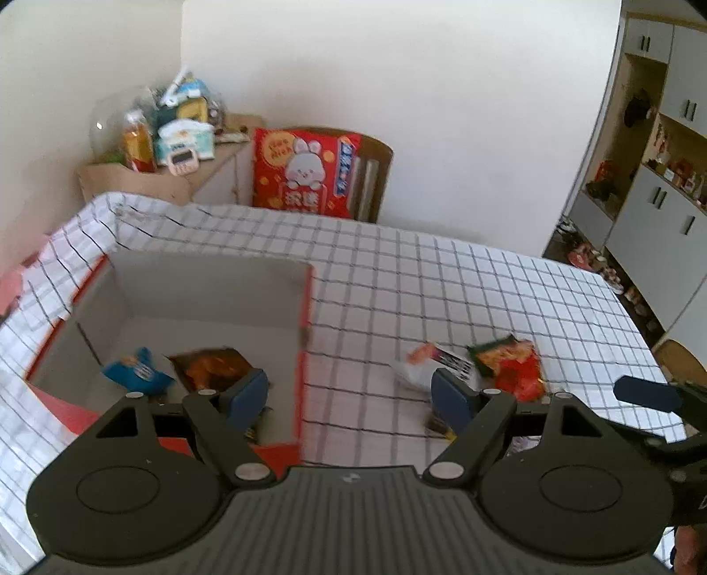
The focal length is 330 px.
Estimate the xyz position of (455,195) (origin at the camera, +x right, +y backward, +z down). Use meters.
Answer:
(0.410, -1.204, -0.385)

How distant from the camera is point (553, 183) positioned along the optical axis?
3.678 feet

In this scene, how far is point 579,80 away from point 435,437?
4.322ft

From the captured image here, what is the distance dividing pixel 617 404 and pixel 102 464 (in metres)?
0.588

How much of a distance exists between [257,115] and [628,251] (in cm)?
257.6

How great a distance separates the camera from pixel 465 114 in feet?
3.255

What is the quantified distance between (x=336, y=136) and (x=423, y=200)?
416 millimetres

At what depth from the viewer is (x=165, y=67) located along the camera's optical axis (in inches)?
30.84

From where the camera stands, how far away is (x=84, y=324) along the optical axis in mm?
289

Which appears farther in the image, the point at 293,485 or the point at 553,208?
the point at 553,208

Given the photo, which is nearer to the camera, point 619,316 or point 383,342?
point 383,342

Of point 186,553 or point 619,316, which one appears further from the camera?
point 619,316

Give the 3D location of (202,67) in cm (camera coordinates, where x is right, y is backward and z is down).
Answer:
(-53.3, -89.4, -81.5)

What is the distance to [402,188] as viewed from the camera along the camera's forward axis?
1200mm

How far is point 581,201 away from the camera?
239.4cm

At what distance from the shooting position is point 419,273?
545 mm

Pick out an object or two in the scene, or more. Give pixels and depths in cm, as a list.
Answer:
- red rabbit cushion [304, 172]: 101.5 cm
- white packet [424, 366]: 35.8 cm
- blue packet [134, 376]: 28.8 cm
- orange-brown packet [211, 366]: 29.6 cm

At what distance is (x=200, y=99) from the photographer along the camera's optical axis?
32.21 inches
